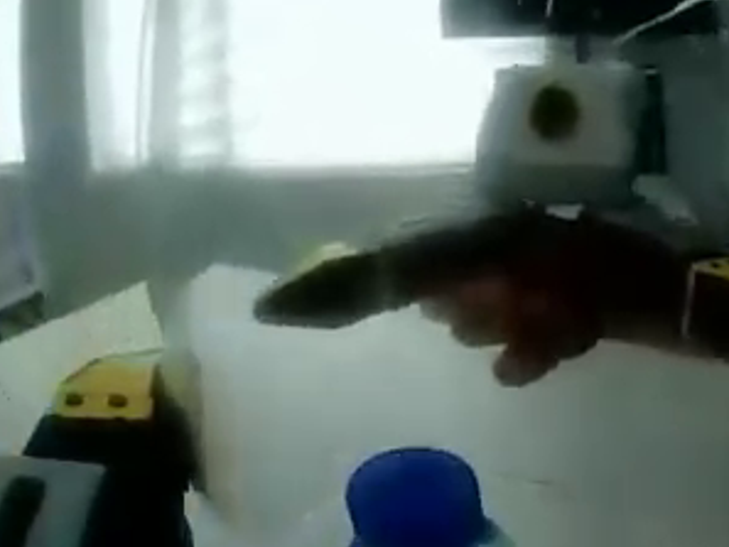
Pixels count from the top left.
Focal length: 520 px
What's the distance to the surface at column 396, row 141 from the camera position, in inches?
Somewhere near 51 in.

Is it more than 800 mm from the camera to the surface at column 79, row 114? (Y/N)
Y

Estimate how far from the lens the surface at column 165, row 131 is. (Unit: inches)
65 in or so.

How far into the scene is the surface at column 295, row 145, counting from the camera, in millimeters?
About 1421 mm from the camera.

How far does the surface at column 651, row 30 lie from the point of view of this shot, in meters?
It's roughly 0.80 m from the lens.

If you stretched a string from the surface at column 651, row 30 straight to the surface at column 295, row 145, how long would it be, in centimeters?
I'd say 97 cm.

